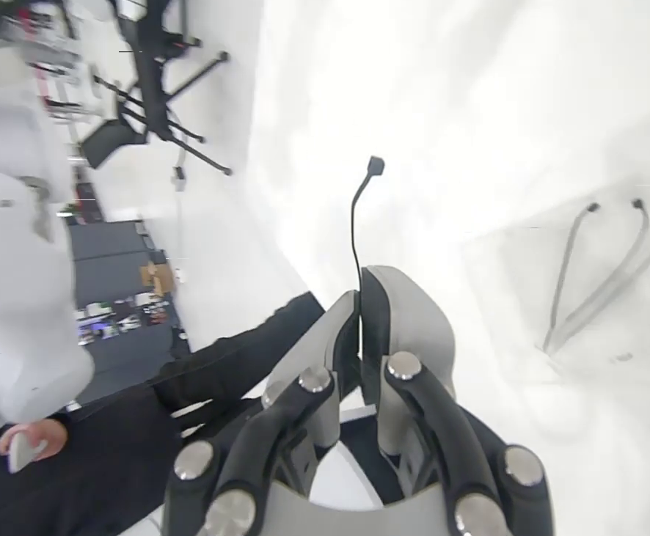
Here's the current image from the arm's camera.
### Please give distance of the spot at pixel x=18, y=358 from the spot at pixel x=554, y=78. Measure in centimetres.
55.8

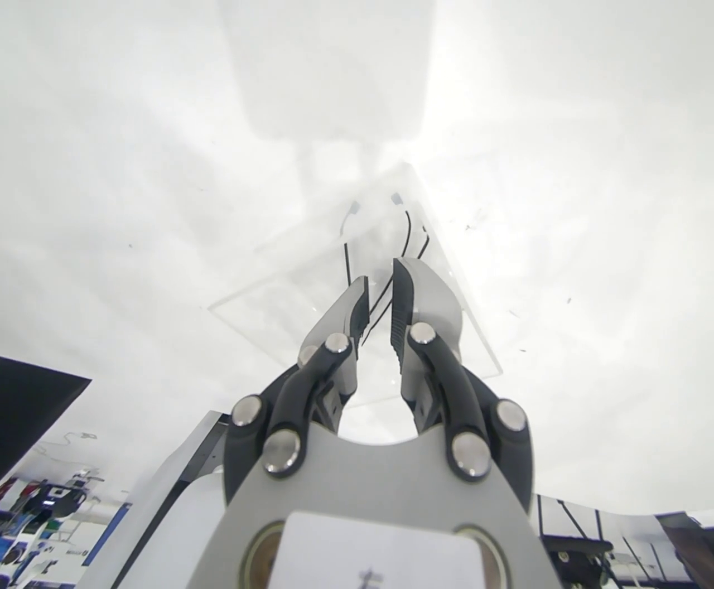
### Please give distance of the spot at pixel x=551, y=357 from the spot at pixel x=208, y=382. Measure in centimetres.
26.7

